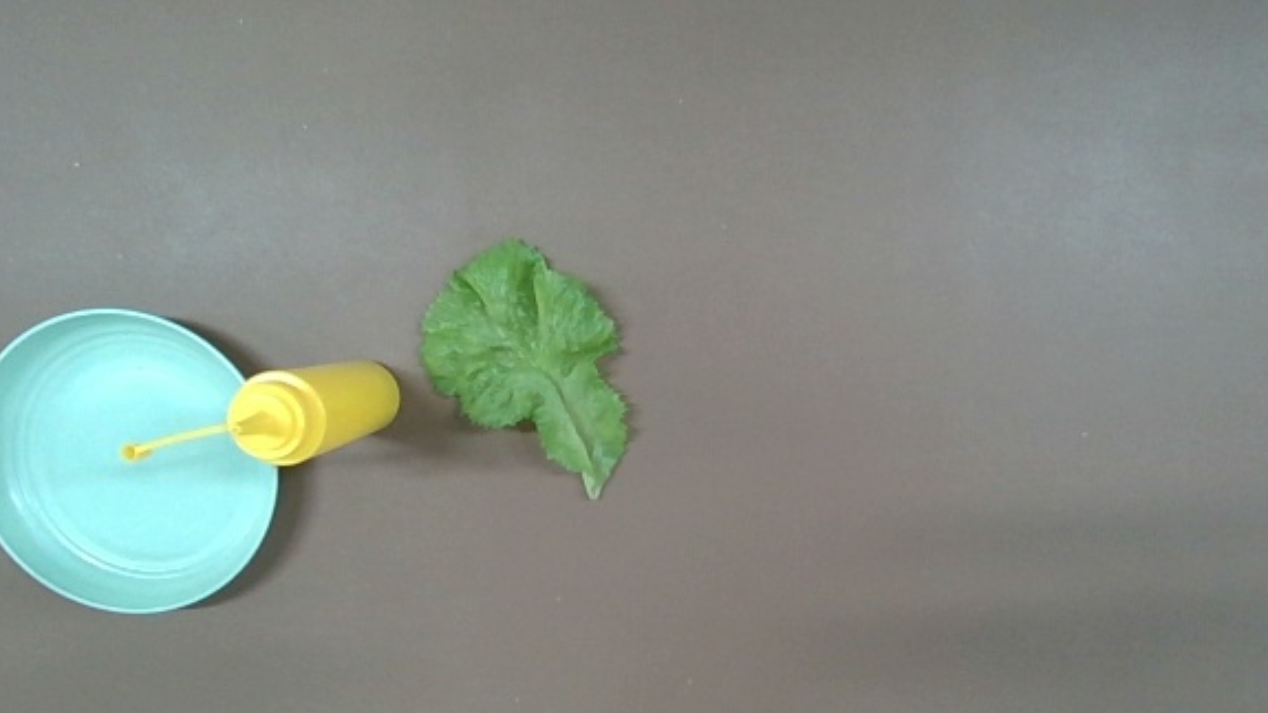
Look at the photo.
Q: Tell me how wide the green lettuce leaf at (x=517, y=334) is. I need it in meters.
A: Best guess: 0.14 meters.
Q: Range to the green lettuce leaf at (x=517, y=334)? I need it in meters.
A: Maybe 0.55 meters.
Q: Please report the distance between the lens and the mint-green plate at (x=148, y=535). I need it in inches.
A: Around 22 inches.
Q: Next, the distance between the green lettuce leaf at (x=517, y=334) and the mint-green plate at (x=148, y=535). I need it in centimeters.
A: Estimated: 29 centimeters.
